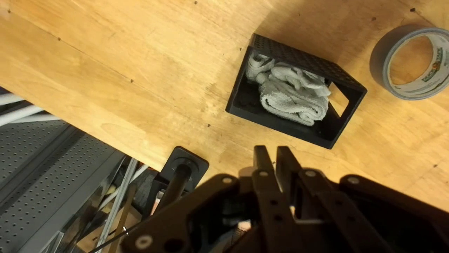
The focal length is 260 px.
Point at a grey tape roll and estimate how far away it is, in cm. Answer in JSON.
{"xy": [430, 83], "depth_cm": 35.5}
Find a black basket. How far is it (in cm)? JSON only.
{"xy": [321, 134], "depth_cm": 30.2}
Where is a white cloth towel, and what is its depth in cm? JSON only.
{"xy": [293, 90], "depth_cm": 31.3}
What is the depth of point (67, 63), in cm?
44.7
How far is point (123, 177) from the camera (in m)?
1.566
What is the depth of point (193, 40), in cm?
40.1
